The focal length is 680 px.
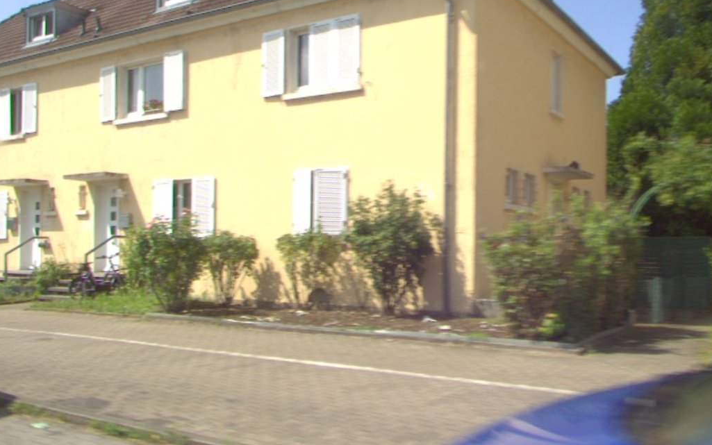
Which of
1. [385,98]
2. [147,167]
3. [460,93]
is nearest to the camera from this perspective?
[460,93]

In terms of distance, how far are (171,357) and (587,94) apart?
42.1 feet

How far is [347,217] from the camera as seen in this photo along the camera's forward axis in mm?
13450

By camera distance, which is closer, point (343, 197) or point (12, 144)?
point (343, 197)

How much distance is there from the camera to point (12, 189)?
2051 centimetres

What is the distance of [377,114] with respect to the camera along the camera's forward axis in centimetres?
1311

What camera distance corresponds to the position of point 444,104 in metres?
12.2

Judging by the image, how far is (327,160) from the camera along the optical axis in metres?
13.8

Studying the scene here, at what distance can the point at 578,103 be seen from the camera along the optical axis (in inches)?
651

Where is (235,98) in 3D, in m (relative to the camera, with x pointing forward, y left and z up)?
(15.38, 2.62, 2.62)

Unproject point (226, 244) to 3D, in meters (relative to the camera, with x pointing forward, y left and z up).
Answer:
(13.55, 2.50, -0.41)

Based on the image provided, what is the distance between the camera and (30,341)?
32.7ft

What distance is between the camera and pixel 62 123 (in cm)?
1922

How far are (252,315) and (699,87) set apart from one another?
14755mm

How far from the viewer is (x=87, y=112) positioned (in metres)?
18.6

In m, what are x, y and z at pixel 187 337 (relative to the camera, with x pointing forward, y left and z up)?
(10.30, 2.46, -1.64)

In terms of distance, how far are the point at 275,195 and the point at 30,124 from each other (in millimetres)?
9426

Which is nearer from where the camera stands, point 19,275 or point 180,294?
point 180,294

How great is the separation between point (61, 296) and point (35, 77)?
679cm

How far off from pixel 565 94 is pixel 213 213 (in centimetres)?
852

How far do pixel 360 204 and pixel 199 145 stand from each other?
562 centimetres

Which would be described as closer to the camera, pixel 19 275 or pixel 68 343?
pixel 68 343

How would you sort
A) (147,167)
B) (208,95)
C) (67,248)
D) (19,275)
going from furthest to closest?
(19,275)
(67,248)
(147,167)
(208,95)
